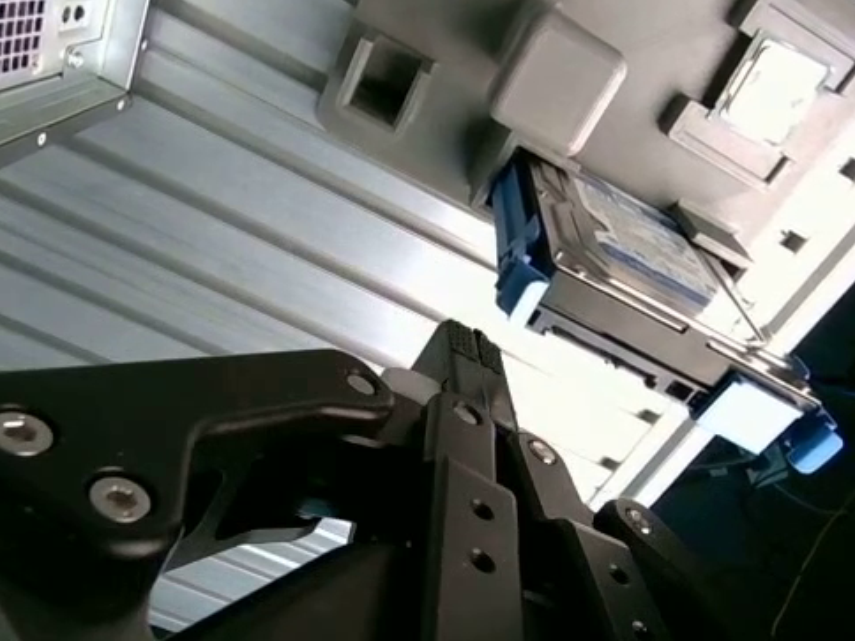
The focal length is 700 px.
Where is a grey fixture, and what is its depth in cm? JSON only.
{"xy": [564, 78], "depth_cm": 18.2}
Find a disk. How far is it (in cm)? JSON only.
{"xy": [631, 237], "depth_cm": 26.4}
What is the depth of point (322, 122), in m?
0.327
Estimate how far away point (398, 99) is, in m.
0.304
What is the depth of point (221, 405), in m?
0.092
